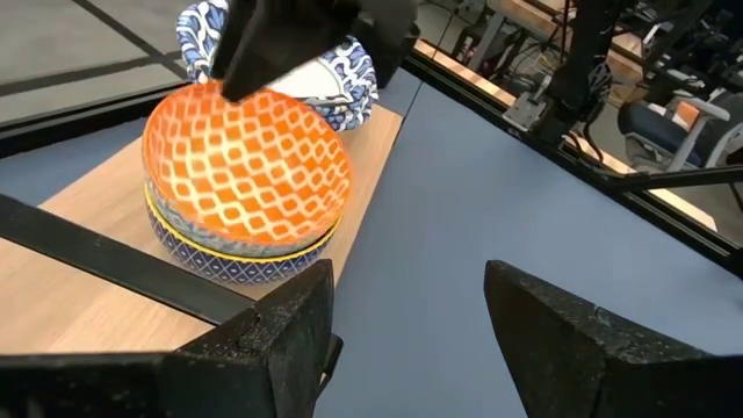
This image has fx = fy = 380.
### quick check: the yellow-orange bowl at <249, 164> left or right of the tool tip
Left.

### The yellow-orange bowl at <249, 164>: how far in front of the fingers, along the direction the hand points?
Around 12.0 cm.

